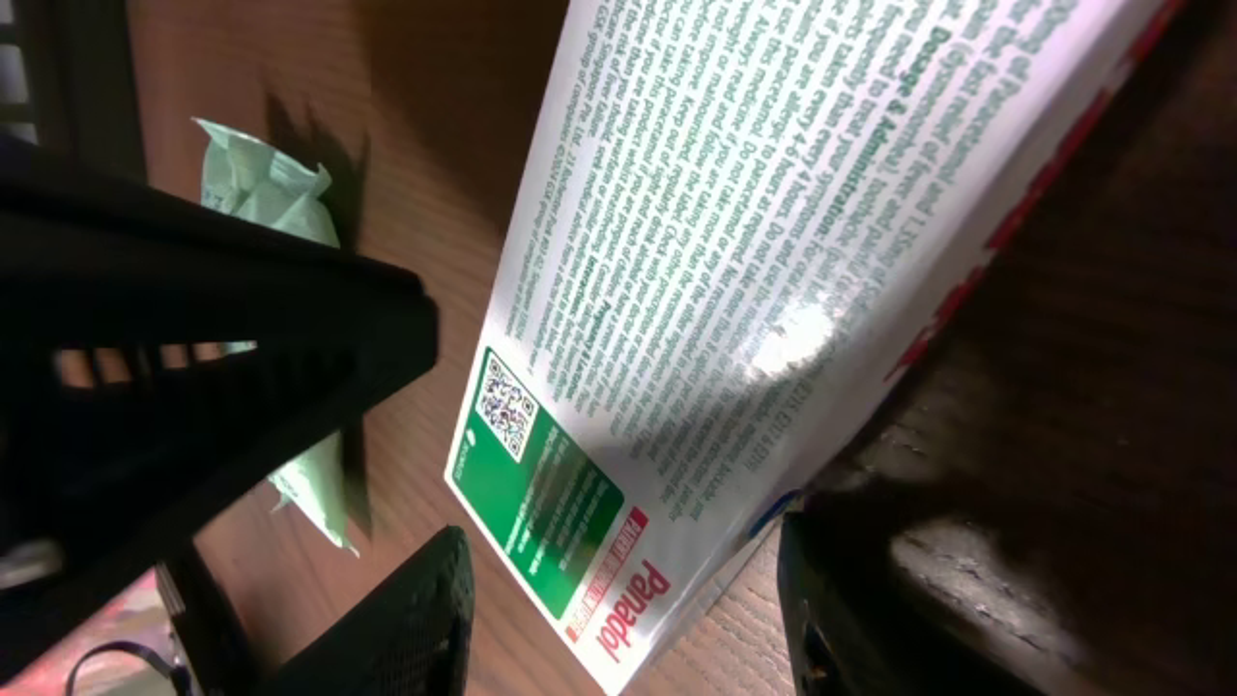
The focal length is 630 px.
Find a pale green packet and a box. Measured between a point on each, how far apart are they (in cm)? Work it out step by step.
Pale green packet: pixel (259, 186), depth ≈ 18.1 cm
Box: pixel (801, 151), depth ≈ 6.5 cm
Difference in the image plane ≈ 12.5 cm
Depth difference = 18.1 - 6.5 = 11.6 cm
Straight-line distance = √(difference in the image plane² + depth difference²) = √(12.5² + 11.6²) = 17.1 cm
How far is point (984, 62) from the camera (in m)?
0.053
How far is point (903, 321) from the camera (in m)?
0.064
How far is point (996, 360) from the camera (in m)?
0.073
